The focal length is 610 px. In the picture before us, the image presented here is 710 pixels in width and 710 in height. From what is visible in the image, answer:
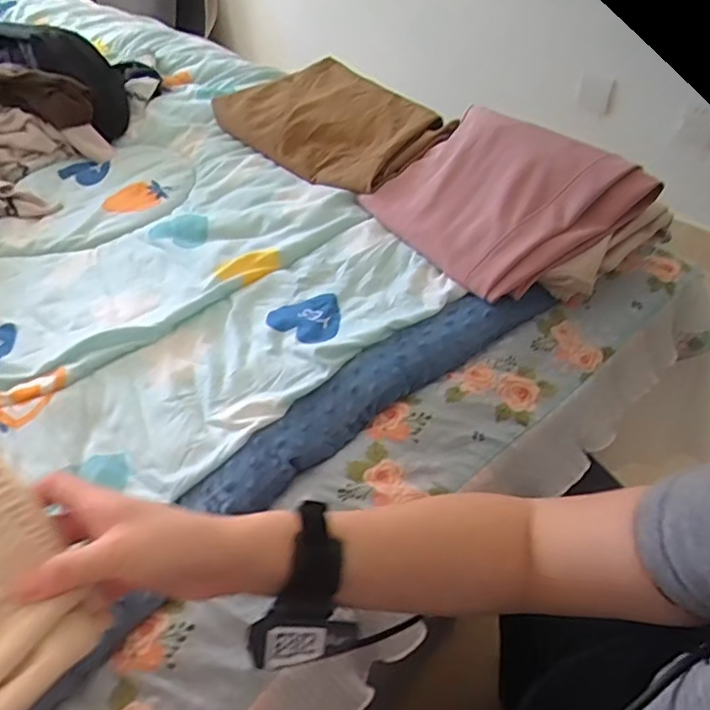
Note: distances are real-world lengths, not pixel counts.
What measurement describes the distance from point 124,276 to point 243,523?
0.488 m

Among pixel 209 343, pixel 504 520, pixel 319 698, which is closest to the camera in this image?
pixel 504 520

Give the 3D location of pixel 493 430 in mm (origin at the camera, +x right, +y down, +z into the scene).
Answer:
(141, 77, 621)

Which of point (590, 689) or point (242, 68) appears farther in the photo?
point (242, 68)

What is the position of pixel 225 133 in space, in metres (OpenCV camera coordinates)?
(-0.213, -0.365, 1.001)

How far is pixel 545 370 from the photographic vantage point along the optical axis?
67.4 centimetres

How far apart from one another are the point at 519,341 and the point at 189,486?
1.248 feet

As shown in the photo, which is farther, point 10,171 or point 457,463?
point 10,171

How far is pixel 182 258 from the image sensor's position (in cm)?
78.7

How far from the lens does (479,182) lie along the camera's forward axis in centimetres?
72.7

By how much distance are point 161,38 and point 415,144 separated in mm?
743

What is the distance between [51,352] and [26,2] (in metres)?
1.263

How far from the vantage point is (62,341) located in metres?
0.675

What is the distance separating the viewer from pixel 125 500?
382mm

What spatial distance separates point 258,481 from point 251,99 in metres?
0.682

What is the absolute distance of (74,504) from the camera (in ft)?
1.276

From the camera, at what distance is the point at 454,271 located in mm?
704

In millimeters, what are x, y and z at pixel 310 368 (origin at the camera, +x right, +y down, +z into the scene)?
(-44, 14, 610)

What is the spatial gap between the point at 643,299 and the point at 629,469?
33.6 centimetres

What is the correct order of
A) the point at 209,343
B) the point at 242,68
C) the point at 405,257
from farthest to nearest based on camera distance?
the point at 242,68
the point at 405,257
the point at 209,343

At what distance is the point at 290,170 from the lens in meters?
0.901

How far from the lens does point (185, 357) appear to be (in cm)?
65.6

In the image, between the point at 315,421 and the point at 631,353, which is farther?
the point at 631,353
